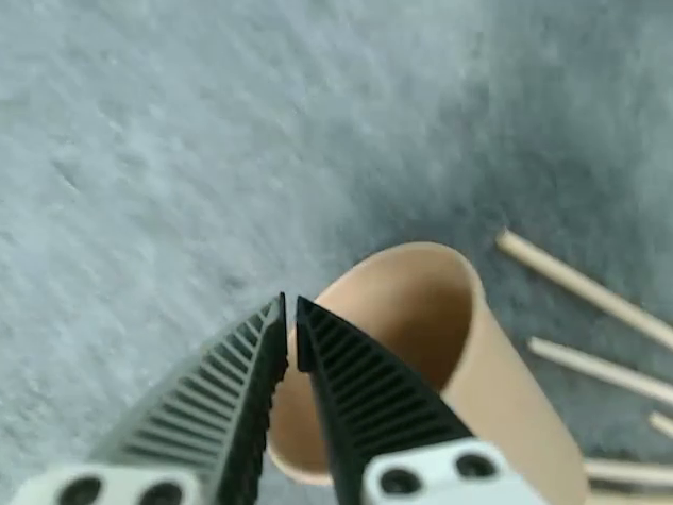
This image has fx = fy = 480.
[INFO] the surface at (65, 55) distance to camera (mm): 134
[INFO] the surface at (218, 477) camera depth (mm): 76
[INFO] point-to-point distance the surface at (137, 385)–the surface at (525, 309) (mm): 139
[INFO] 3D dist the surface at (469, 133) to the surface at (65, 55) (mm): 116
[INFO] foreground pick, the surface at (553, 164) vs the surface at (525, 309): surface at (553, 164)
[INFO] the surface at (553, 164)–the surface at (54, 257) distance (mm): 157
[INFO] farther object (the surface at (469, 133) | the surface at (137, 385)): surface at (137, 385)
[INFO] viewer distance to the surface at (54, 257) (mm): 157
